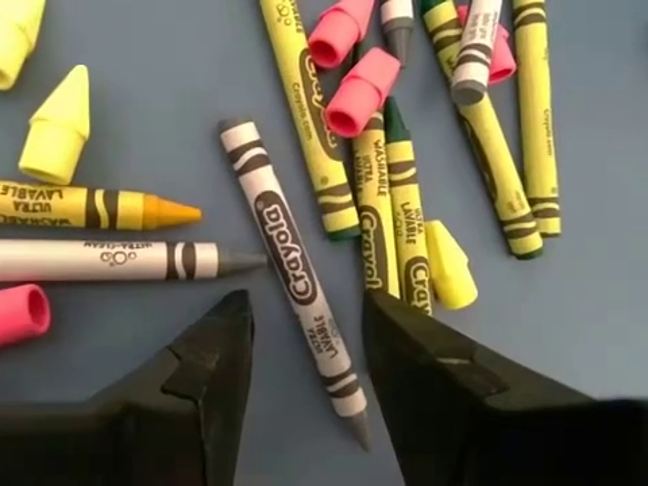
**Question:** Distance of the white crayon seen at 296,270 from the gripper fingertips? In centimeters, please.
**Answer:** 1.2 centimeters

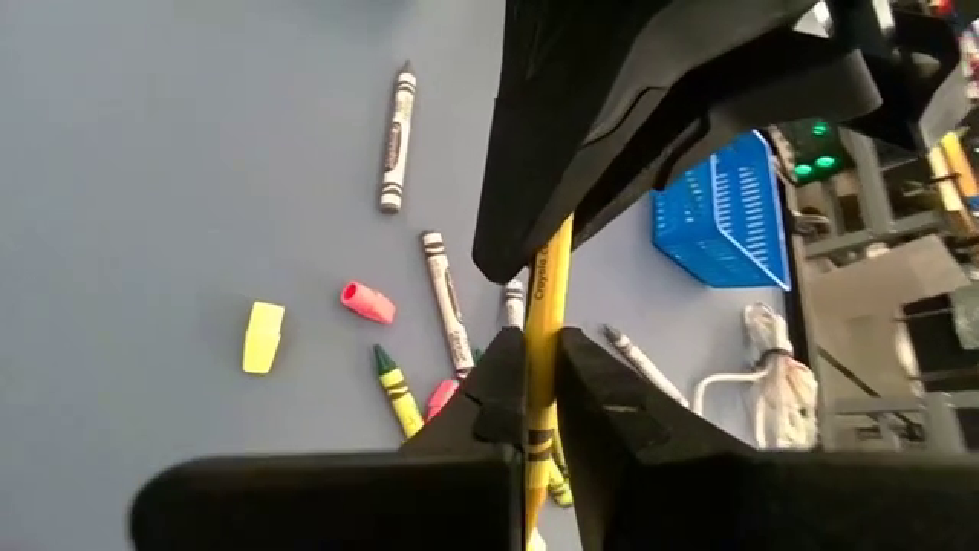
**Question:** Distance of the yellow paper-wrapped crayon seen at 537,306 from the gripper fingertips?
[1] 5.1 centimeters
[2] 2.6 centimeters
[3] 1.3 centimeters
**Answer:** 3

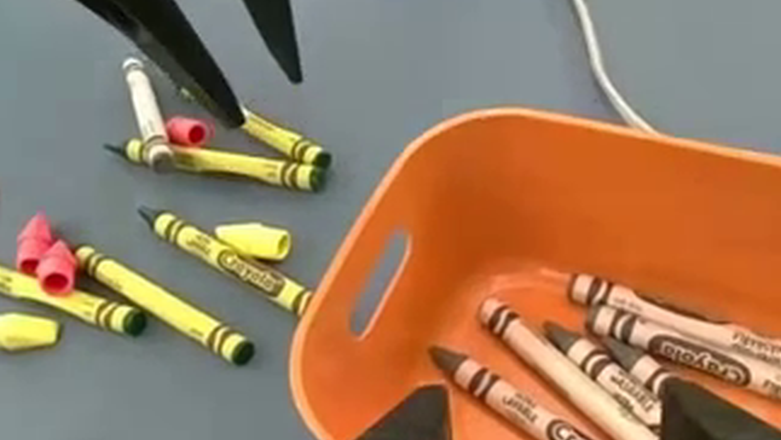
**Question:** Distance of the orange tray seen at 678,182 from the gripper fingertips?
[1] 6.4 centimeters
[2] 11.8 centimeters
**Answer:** 2

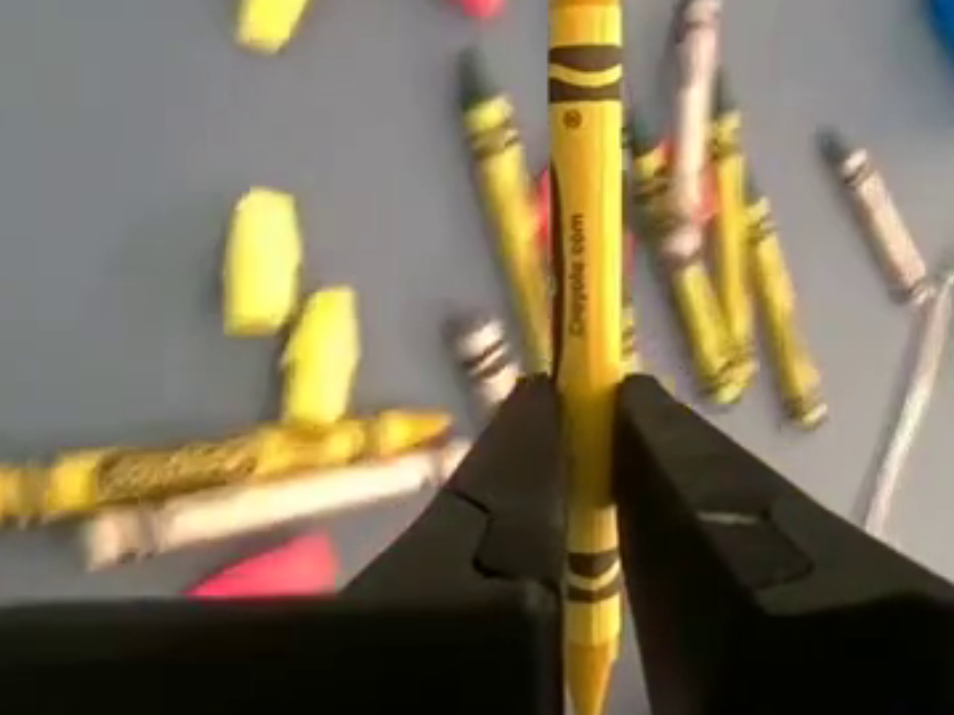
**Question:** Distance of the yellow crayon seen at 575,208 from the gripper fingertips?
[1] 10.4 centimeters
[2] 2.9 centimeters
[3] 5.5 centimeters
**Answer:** 2

